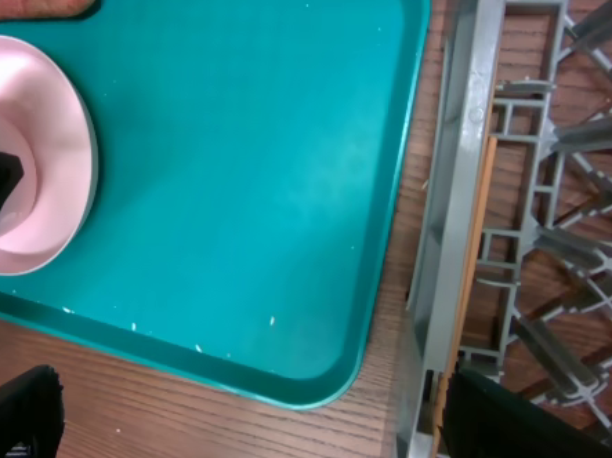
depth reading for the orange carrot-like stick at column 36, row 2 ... 29cm.
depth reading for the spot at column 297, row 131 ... 29cm.
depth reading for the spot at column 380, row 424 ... 31cm.
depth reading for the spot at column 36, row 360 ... 36cm.
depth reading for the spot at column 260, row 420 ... 33cm.
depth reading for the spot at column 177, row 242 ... 32cm.
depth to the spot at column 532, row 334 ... 26cm.
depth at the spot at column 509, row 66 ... 27cm.
